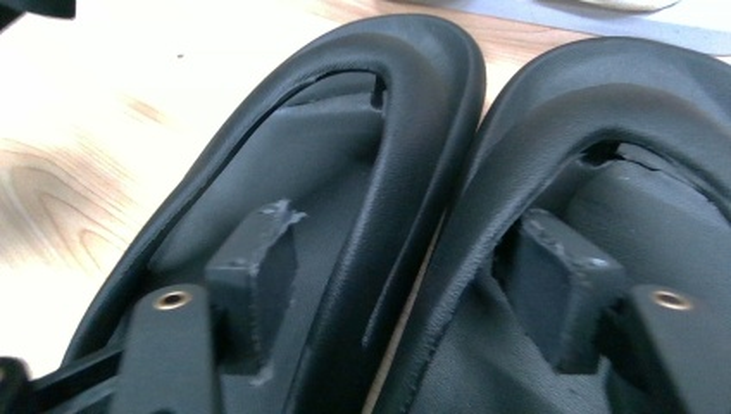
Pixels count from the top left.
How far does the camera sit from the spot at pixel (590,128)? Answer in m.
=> About 0.093 metres
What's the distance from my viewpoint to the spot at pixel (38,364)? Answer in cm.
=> About 16.4 centimetres
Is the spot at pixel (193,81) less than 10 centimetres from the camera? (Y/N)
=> N
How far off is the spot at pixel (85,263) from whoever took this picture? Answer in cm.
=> About 18.5 centimetres
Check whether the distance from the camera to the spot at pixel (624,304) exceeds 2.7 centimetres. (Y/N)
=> Y
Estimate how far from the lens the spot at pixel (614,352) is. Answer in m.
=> About 0.065 metres
